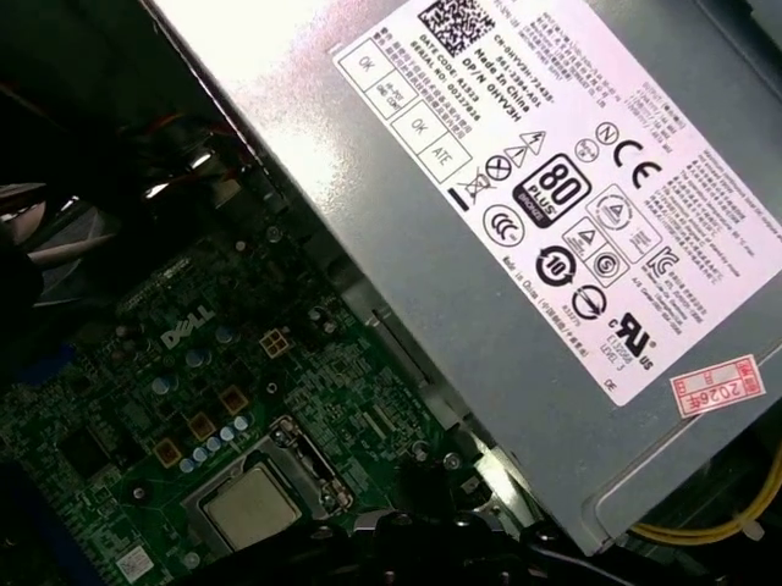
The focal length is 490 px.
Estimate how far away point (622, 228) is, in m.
0.082
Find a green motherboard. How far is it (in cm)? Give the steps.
Pixel: (229, 412)
Endpoints: (75, 537), (360, 323)
Size in the image = sqrt((360 - 75)**2 + (537 - 323)**2) = 356 px
True size ~ 15.7 cm
Depth = focal length * true size / size in the image = 490 * 15.7 / 356 = 21.6 cm
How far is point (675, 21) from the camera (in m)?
0.085
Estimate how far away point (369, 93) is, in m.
0.084
